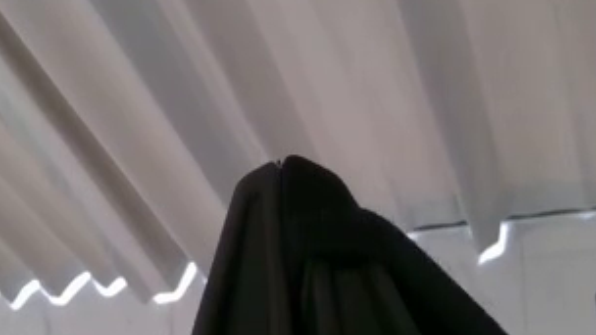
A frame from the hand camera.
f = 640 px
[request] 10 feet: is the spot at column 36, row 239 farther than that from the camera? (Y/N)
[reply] N
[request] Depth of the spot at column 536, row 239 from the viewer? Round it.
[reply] approx. 5 feet
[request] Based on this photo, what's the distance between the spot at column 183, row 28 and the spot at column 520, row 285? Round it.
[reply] approx. 3 feet
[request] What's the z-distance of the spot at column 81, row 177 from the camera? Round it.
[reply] approx. 5 feet
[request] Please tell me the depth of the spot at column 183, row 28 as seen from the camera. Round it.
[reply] approx. 4 feet
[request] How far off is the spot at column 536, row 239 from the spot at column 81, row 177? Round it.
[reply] approx. 3 feet
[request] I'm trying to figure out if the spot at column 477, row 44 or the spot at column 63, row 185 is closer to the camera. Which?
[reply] the spot at column 477, row 44
